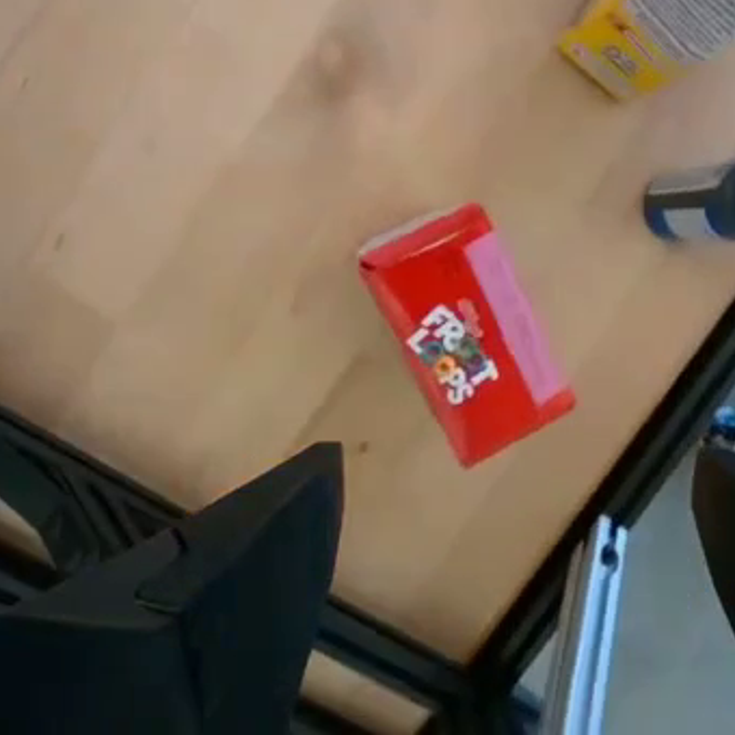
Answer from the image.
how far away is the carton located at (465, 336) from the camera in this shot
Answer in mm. 209 millimeters
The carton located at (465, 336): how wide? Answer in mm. 40 millimeters
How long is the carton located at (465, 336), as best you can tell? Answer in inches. 2.9 inches
